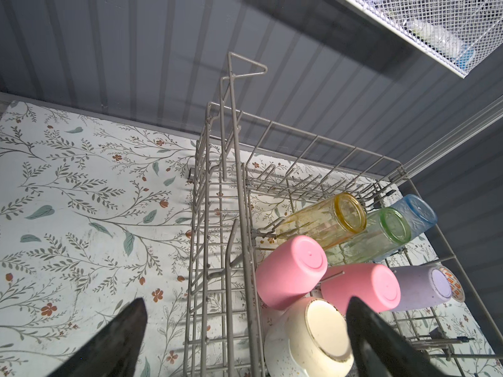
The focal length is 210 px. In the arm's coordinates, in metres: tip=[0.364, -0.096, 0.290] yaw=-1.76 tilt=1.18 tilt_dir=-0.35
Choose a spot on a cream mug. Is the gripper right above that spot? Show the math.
Cream mug: pixel (307, 343)
Spot straight below the gripper: (171, 353)
Gap right in the image: about 0.136 m
Gap up in the image: about 0.003 m
Image right, in the arm's axes = (cos(yaw), sin(yaw)) = (cos(-1.76), sin(-1.76)) = (-0.188, -0.982)
Image up, in the arm's axes = (-sin(yaw), cos(yaw)) = (0.982, -0.188)
Move = gap right * image right + gap up * image up = 0.136 * (-0.188, -0.982) + 0.003 * (0.982, -0.188) = (-0.023, -0.134) m
Target = tip + move = (0.364, -0.096) + (-0.023, -0.134) = (0.341, -0.230) m
Distance to move = sqrt((-0.023)^2 + (-0.134)^2) = 0.136 m
Lined up (within 0.02 m)? 0.136 >= 0.02, so no
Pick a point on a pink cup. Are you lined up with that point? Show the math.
Pink cup: pixel (290, 271)
Spot straight below the gripper: (171, 353)
Gap right in the image: about 0.125 m
Gap up in the image: about 0.078 m
Image right, in the arm's axes = (cos(yaw), sin(yaw)) = (cos(-1.76), sin(-1.76)) = (-0.188, -0.982)
Image up, in the arm's axes = (-sin(yaw), cos(yaw)) = (0.982, -0.188)
Move = gap right * image right + gap up * image up = 0.125 * (-0.188, -0.982) + 0.078 * (0.982, -0.188) = (0.053, -0.137) m
Target = tip + move = (0.364, -0.096) + (0.053, -0.137) = (0.417, -0.233) m
Distance to move = sqrt(0.053^2 + (-0.137)^2) = 0.147 m
Lined up (within 0.02 m)? 0.147 >= 0.02, so no
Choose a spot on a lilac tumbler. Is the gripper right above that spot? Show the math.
Lilac tumbler: pixel (425, 286)
Spot straight below the gripper: (171, 353)
Gap right in the image: about 0.390 m
Gap up in the image: about 0.084 m
Image right, in the arm's axes = (cos(yaw), sin(yaw)) = (cos(-1.76), sin(-1.76)) = (-0.188, -0.982)
Image up, in the arm's axes = (-sin(yaw), cos(yaw)) = (0.982, -0.188)
Move = gap right * image right + gap up * image up = 0.390 * (-0.188, -0.982) + 0.084 * (0.982, -0.188) = (0.009, -0.399) m
Target = tip + move = (0.364, -0.096) + (0.009, -0.399) = (0.373, -0.495) m
Distance to move = sqrt(0.009^2 + (-0.399)^2) = 0.399 m
Lined up (within 0.02 m)? 0.399 >= 0.02, so no
